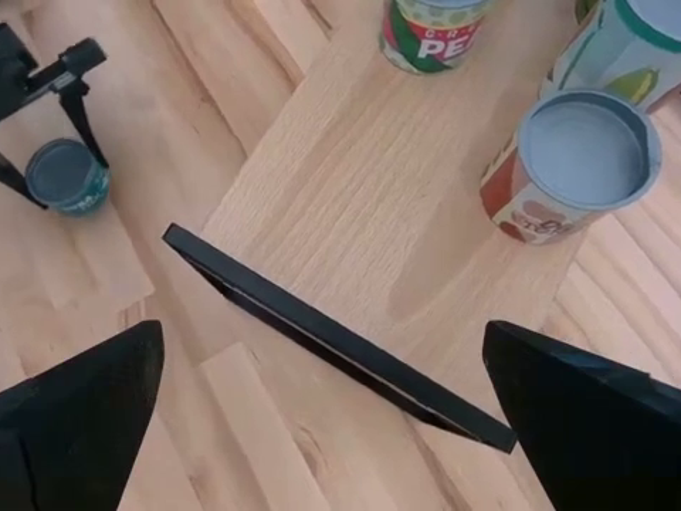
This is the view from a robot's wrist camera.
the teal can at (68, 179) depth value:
42.3 centimeters.
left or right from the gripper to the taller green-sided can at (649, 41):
Right.
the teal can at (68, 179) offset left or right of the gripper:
Left by 21.3 centimeters.
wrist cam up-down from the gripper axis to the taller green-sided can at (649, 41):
Up by 7.5 centimeters.
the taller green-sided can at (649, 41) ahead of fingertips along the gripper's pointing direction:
12.9 centimeters.
